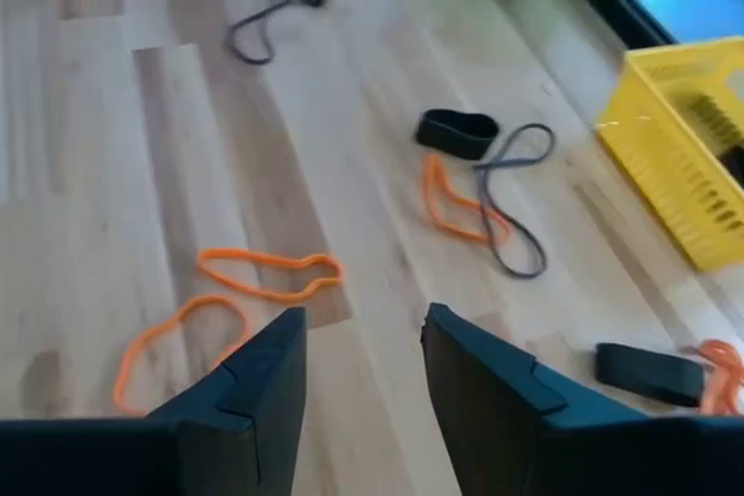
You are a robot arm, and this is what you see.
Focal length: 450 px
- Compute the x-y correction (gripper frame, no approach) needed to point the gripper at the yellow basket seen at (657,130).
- right 7.8 in; up 1.0 in
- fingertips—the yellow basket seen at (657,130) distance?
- 11.0 in
